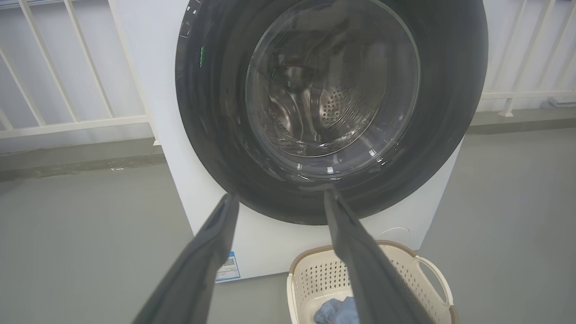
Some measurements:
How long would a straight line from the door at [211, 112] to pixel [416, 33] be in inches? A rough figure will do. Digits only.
13

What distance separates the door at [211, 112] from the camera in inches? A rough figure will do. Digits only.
13

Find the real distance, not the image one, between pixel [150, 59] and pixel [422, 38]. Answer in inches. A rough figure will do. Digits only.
15

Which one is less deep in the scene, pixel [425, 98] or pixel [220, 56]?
pixel [220, 56]

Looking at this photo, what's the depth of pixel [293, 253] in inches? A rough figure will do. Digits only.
20

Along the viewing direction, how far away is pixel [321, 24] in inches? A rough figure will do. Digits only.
13

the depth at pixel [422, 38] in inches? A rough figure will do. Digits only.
12

